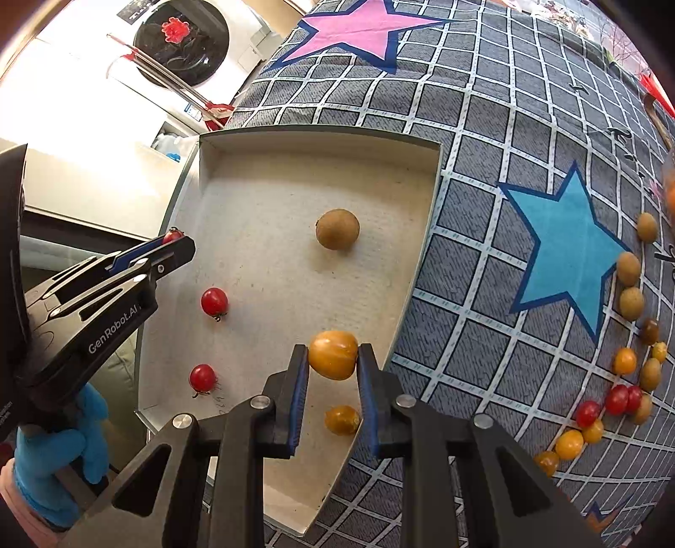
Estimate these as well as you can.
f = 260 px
breadth of the brown round fruit: 0.03 m
deeper object, the yellow cherry tomato vs the checked tablecloth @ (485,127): the checked tablecloth
